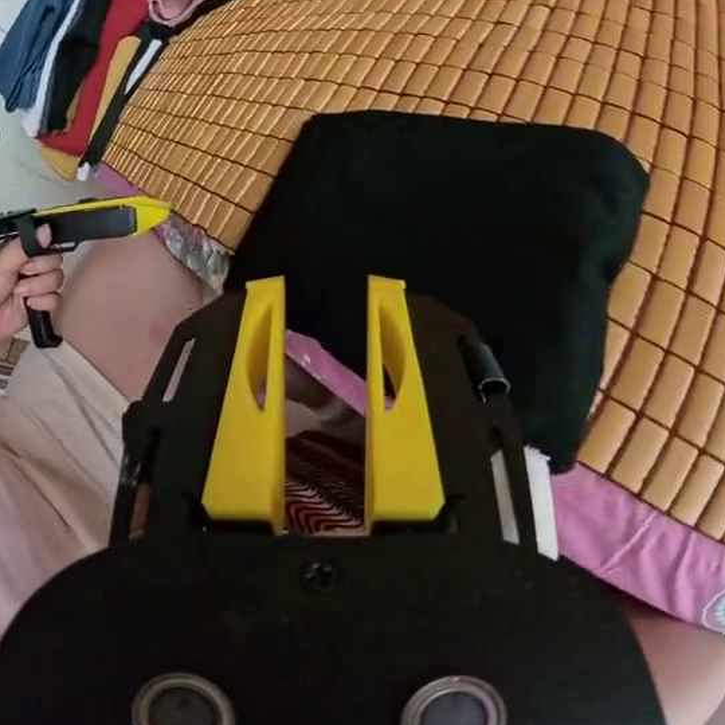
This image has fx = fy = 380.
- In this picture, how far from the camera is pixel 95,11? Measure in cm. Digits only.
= 43.1
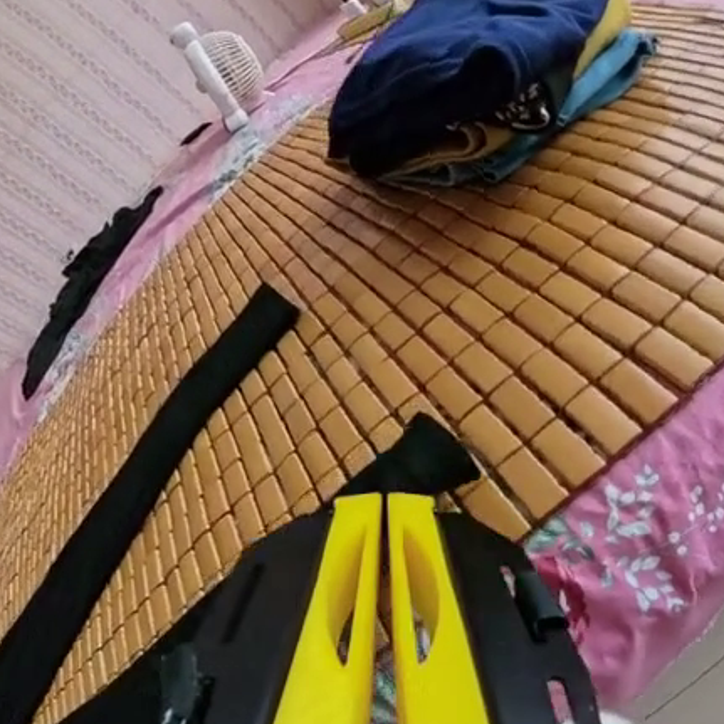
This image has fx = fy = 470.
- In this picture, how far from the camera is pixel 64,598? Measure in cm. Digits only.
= 56.7
